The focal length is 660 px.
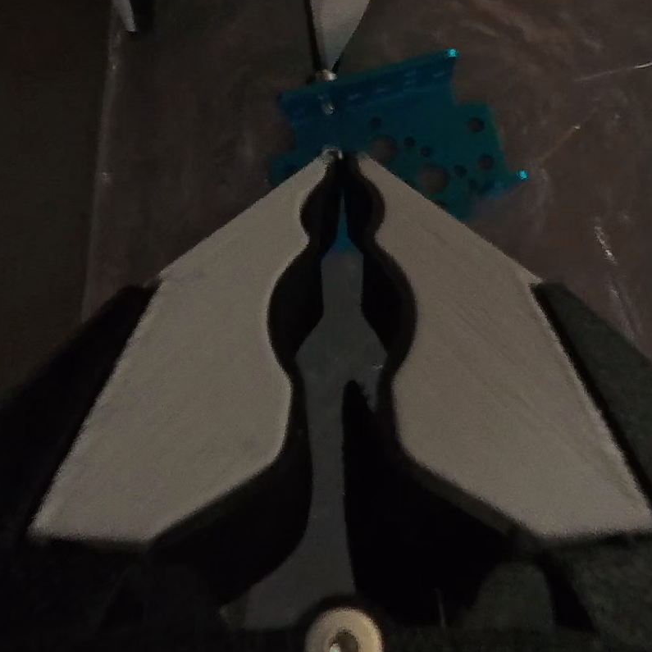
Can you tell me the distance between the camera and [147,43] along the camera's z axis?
171mm

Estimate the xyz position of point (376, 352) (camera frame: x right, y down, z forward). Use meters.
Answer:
(0.013, 0.005, 0.173)

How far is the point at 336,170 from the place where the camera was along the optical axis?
0.418 feet

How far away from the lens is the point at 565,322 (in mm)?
88

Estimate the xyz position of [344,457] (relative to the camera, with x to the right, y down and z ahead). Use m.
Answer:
(0.005, 0.032, 0.176)

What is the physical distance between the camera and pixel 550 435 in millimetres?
75

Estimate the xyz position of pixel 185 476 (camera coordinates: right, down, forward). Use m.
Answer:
(-0.014, 0.015, 0.073)

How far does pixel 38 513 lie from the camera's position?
0.070 m

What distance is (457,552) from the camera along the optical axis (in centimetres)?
7.3

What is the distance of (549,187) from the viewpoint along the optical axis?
164 mm

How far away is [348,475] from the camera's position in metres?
0.176

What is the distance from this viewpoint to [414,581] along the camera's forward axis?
0.176 meters
